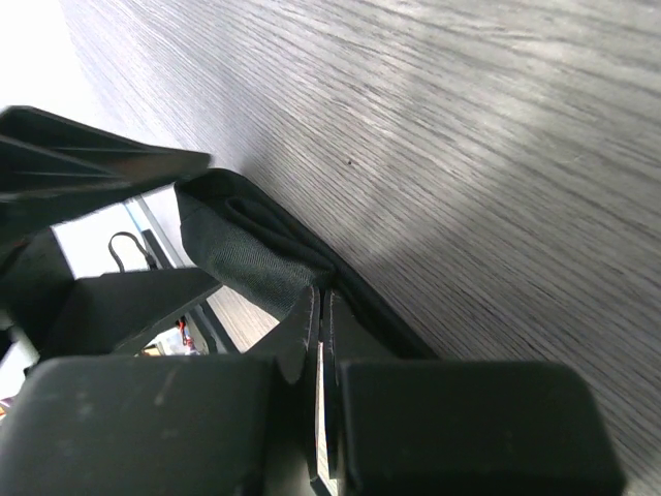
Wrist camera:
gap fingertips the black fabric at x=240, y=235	0.043 m
